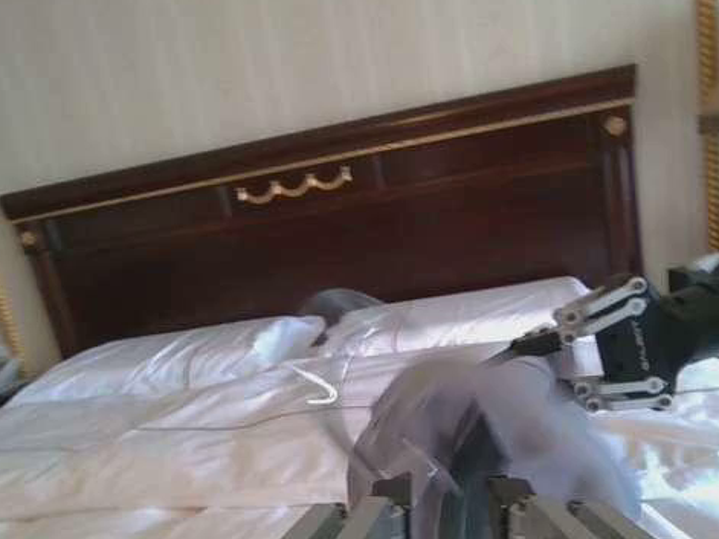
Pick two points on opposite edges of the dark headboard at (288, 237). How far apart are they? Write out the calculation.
True size ≈ 189.8 cm
Opposite edges: (40, 286), (632, 170)
Size in the image = √((632 - 40)² + (286 - 170)²) = 603 px
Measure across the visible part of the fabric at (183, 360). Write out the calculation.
True size ≈ 79.4 cm
Opposite edges: (30, 384), (312, 341)
Size in the image = √((312 - 30)² + (384 - 341)²) = 285 px
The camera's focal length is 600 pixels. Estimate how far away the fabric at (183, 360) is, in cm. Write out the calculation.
Distance = focal length × true size / size in the image = 600 × 79.4 / 285 = 167.2 cm
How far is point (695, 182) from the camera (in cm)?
165.6
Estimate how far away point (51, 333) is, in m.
2.06
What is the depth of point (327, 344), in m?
1.53
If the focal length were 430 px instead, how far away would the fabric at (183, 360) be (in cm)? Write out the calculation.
Distance = focal length × true size / size in the image = 430 × 79.4 / 285 = 119.8 cm
